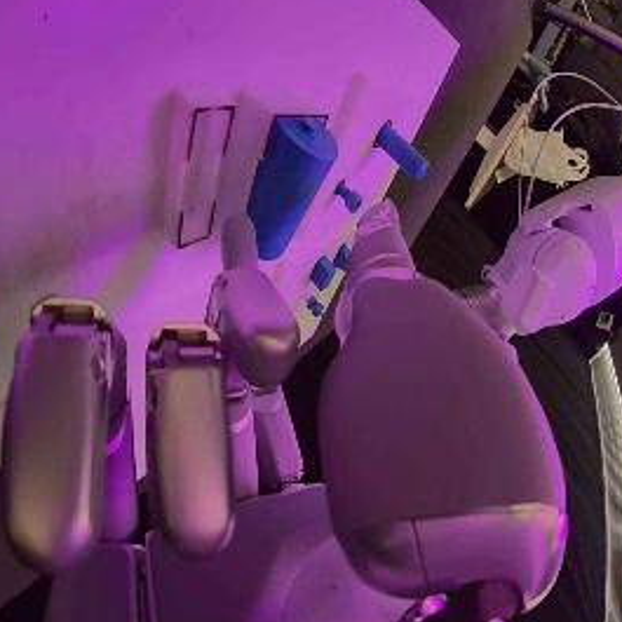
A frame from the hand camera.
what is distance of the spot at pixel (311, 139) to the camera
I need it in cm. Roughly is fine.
About 13cm.
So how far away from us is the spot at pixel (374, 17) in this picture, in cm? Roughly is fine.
About 14cm.
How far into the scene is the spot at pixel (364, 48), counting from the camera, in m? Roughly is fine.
About 0.15m.
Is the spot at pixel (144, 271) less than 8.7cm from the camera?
No.
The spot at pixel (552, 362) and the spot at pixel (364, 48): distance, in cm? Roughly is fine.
About 258cm.
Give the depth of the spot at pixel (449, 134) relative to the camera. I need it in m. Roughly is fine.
About 0.42m.
